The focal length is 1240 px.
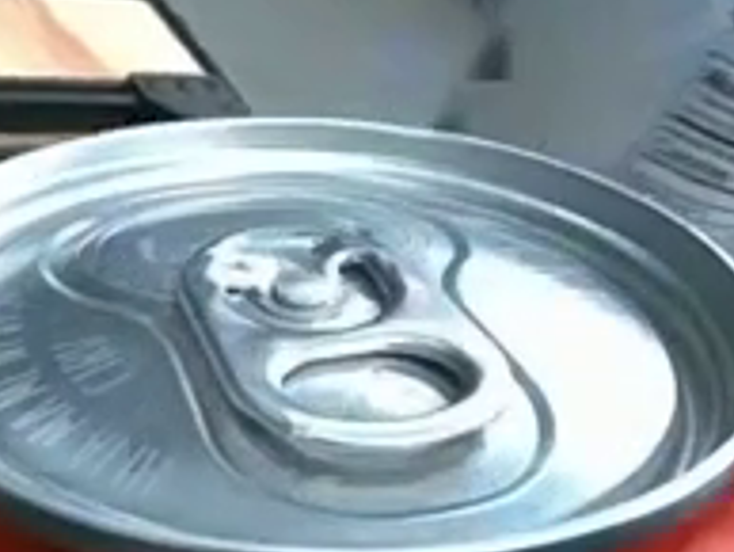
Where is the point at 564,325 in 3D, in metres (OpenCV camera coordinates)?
(0.012, 0.003, 0.081)

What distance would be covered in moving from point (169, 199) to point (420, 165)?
0.066 ft

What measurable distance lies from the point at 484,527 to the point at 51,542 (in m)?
0.023

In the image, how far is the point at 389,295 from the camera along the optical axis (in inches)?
3.18

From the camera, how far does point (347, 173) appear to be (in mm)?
95

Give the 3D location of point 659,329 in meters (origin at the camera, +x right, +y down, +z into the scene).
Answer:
(0.018, 0.004, 0.082)

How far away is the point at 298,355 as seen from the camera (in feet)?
0.241

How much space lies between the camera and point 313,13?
2.834 metres

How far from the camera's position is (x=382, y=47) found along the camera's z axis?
284.3cm

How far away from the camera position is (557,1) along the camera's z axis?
19.2 cm

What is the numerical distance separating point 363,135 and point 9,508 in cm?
4.6

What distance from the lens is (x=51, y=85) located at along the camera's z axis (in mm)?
613

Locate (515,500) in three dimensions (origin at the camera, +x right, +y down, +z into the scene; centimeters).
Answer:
(0.8, 1.2, 6.8)

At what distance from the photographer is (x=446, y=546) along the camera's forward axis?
6.2cm

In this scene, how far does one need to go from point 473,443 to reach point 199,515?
0.054 feet

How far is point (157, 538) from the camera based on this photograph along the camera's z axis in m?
0.060
